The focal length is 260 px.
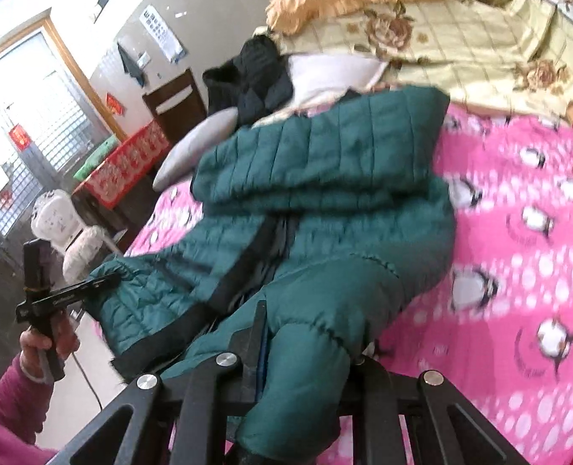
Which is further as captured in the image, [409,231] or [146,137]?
[146,137]

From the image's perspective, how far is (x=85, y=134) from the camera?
1947 mm

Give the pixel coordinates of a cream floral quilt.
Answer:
(471, 41)

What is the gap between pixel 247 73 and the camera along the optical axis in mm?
885

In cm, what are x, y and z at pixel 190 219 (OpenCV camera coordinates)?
(-22.8, -3.3, 58.8)

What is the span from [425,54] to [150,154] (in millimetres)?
1909

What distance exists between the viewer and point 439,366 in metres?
0.175

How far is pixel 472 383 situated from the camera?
0.482 feet

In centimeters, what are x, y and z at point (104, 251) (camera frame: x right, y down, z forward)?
(-151.4, 14.2, 179.0)

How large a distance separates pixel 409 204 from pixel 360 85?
63.8 centimetres

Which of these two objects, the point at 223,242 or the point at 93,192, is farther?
the point at 93,192

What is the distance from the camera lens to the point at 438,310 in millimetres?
211

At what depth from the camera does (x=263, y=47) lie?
2.816 feet

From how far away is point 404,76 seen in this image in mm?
726

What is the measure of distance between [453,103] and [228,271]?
529mm

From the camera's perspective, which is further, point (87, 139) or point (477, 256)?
point (87, 139)

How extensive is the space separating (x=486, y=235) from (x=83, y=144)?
9.809 ft

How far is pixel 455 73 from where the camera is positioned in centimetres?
60.4
